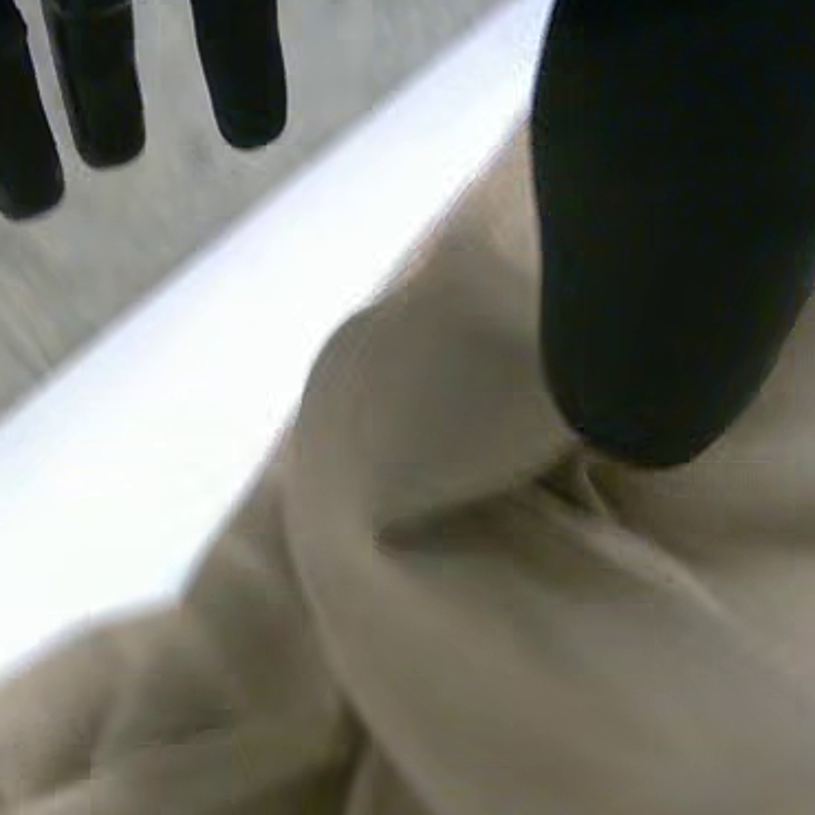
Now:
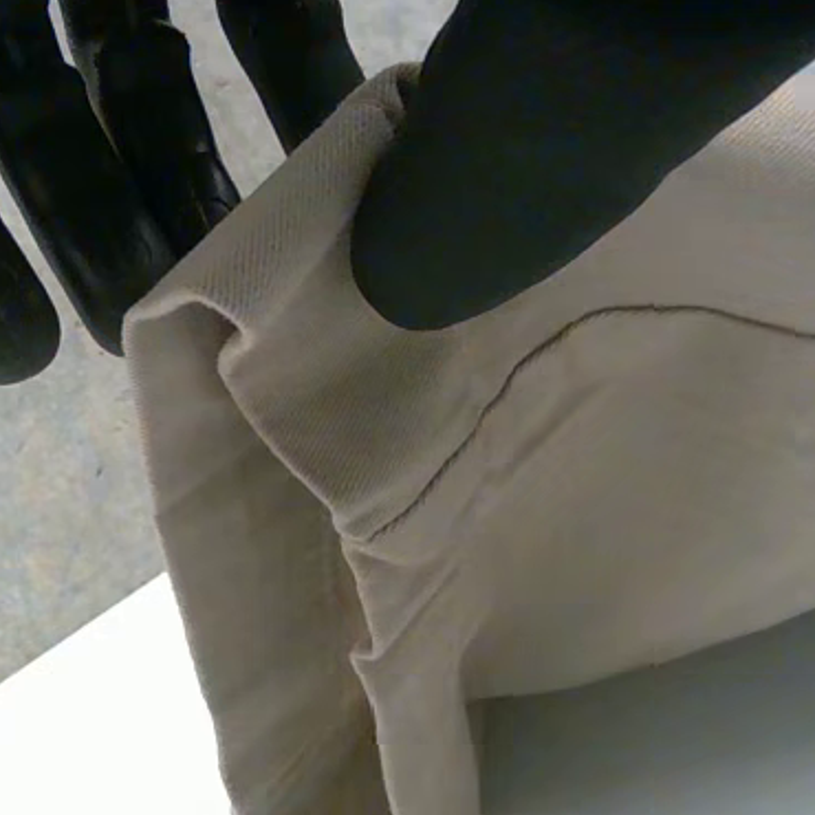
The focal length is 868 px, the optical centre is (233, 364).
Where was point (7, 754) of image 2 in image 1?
out of view
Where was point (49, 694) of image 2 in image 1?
out of view
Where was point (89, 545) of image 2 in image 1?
out of view
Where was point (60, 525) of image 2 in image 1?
out of view
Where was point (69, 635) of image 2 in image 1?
out of view
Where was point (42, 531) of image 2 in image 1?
out of view
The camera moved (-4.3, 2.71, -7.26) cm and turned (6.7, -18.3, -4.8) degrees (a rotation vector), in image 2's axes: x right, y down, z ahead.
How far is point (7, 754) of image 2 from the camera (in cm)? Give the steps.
Match in image 1: out of view, so can't triangulate
Depth ≈ 57.2 cm
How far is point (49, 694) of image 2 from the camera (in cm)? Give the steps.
Match in image 1: out of view, so can't triangulate
Depth ≈ 62.4 cm
